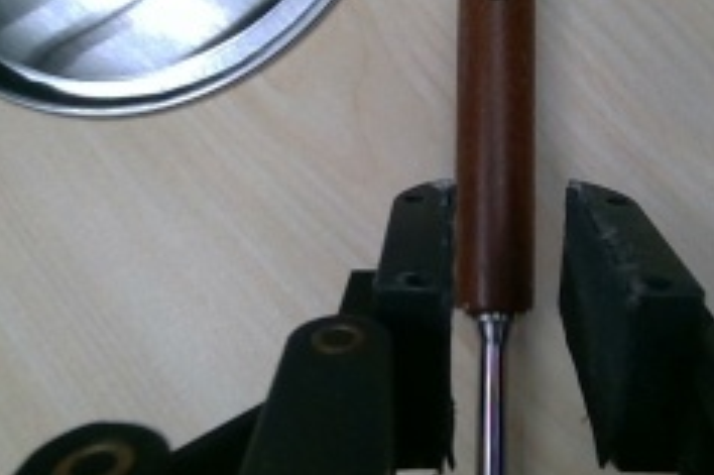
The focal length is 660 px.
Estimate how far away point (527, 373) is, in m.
0.148
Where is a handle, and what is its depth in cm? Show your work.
Location: (494, 62)
Endpoints: (458, 68), (533, 68)
Apparent span = 533 − 458 = 75 px
True span ≈ 1.6 cm
Depth = focal length × true span ÷ apparent span = 660 × 1.6 ÷ 75 = 14.1 cm
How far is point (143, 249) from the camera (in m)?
0.163
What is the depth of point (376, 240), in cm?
15.7
